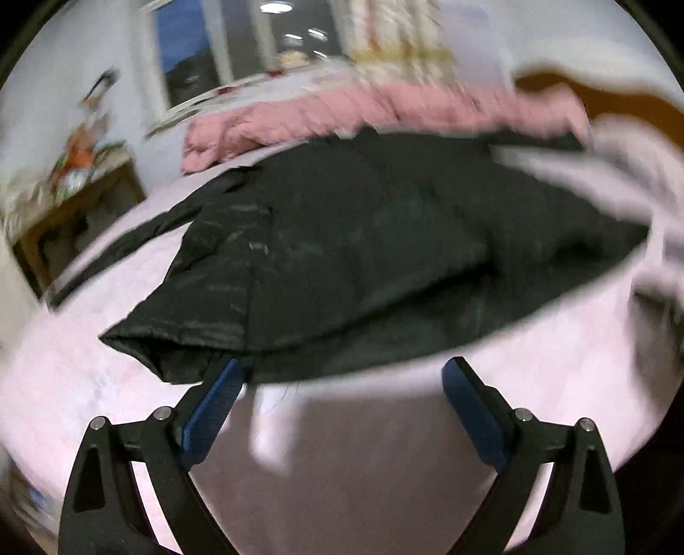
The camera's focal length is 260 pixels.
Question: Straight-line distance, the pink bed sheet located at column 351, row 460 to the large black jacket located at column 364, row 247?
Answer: About 13.4 cm.

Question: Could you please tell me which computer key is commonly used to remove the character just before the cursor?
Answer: The Backspace key

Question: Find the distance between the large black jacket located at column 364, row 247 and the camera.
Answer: About 18.1 cm.

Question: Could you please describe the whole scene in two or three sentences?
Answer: A black garment is spread out across a pale pink bed in a room with white walls. Behind it are a bunched-up pink cover, a window and a patterned curtain, with a small wooden table holding assorted items on the left. Two dark gripper fingers with blue pads reach in from the bottom of the view.

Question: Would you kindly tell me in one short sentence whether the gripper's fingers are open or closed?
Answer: The gripper's fingers are open.

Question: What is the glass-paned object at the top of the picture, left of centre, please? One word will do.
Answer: Window

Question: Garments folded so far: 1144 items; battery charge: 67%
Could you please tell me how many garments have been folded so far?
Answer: 1144 items

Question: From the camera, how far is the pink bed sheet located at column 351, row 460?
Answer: About 9.2 cm.

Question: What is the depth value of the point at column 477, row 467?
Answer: About 7.8 cm.

